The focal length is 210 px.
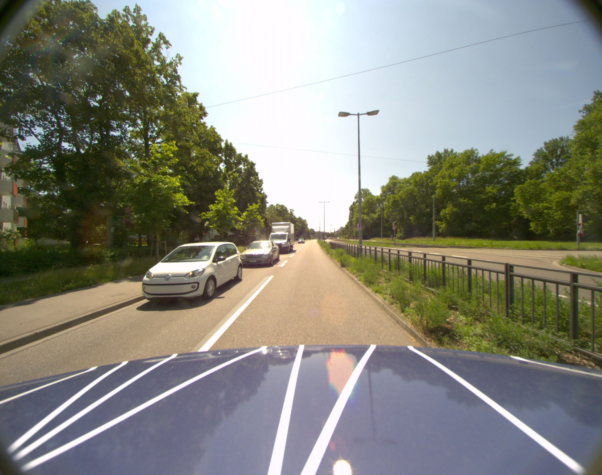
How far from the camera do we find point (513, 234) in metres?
48.7

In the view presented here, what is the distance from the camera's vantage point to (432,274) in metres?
5.17

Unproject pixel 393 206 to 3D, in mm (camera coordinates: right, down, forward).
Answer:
(29245, -10753, 67842)

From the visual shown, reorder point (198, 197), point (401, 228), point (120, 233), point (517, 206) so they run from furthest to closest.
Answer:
point (401, 228) > point (517, 206) > point (198, 197) > point (120, 233)

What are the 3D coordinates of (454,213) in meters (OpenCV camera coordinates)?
(36.53, -6.26, 50.58)

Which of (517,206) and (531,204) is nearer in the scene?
(531,204)

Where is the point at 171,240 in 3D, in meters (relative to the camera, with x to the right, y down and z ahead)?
(-11.11, 0.06, 17.97)

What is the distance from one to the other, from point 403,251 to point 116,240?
24952mm

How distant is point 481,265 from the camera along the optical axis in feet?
39.2

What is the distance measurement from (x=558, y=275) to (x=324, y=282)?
9833 millimetres

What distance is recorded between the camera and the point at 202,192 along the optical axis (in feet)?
75.9

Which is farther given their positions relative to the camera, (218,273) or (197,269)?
(218,273)

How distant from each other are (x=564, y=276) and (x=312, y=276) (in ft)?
33.8

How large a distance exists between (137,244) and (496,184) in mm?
69149

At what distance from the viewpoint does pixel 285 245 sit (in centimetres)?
2064

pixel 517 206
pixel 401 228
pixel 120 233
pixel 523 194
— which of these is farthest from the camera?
pixel 401 228

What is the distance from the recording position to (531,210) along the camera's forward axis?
36.4 meters

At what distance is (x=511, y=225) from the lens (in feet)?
170

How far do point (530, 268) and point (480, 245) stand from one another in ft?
57.7

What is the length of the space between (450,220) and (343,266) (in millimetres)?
60681

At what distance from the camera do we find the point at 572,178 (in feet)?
108

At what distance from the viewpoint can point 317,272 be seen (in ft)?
32.3
